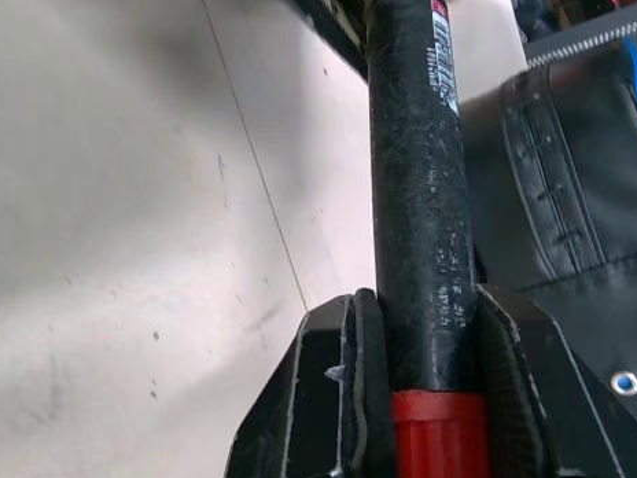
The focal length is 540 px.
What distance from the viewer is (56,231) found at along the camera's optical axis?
0.14m

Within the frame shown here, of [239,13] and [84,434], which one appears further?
[239,13]

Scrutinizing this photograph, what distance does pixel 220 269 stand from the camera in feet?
0.59

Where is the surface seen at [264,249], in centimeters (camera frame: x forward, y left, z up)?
(19.8, 1.9, -0.4)

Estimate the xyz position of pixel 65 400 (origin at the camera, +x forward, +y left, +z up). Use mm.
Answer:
(134, 61, -39)

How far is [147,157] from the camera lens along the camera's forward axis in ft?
0.55

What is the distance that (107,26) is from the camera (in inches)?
6.42

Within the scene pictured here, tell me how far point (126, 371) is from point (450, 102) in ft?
0.36

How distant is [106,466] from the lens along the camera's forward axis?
139mm

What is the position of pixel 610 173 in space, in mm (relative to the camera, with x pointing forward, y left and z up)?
(232, -130, 29)

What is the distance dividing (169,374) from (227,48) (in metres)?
0.12

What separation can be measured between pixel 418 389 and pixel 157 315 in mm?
100

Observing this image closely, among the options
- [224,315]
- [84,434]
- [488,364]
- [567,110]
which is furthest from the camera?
[567,110]

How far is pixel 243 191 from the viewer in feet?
0.64

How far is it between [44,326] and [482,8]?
0.41 m

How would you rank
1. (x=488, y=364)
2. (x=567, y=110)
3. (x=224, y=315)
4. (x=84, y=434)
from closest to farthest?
1. (x=488, y=364)
2. (x=84, y=434)
3. (x=224, y=315)
4. (x=567, y=110)

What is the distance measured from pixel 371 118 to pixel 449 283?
1.54 inches

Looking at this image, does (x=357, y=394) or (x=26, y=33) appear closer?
(x=357, y=394)

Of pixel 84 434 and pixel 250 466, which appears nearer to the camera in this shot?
pixel 250 466

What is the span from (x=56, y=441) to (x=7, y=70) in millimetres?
91

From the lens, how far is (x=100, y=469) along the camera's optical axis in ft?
0.45

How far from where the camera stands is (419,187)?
0.308 feet

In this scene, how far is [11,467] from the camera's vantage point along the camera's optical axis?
0.12 metres
